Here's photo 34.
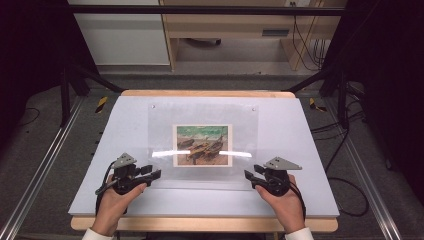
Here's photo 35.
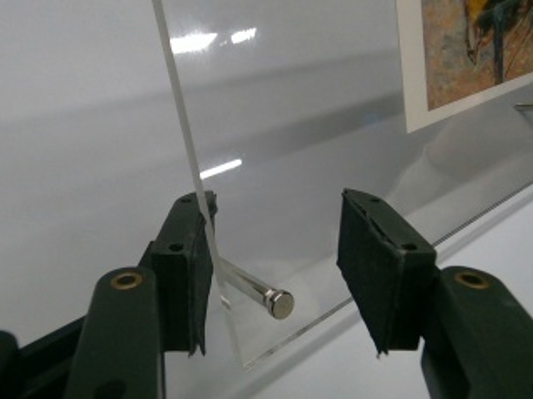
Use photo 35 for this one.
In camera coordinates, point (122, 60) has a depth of 205 millimeters.
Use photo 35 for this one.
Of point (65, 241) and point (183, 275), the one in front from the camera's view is point (183, 275).
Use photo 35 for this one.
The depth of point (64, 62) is 190 millimeters.
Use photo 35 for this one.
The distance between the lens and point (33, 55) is 186 millimeters.
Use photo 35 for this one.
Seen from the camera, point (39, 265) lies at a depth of 130 millimeters.
